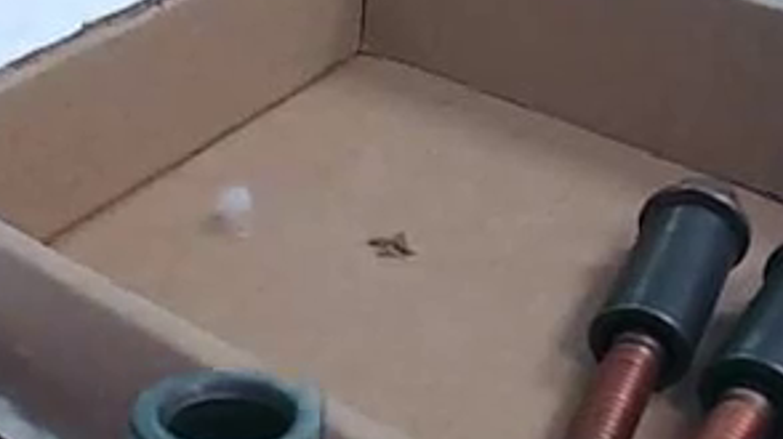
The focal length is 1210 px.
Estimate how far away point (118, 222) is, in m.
0.297
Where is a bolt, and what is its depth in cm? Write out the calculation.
Pixel: (643, 336)
Opposite edges: (595, 315), (691, 361)
Span in the image = sqrt((691 - 595)^2 + (361 - 315)^2) = 106 px
Real span: about 2.0 cm
Depth = focal length * real span / span in the image = 1210 * 2.0 / 106 = 22.8 cm
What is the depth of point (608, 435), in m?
0.221
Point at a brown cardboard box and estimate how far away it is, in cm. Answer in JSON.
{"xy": [459, 83], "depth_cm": 33.5}
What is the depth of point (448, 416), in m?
0.243
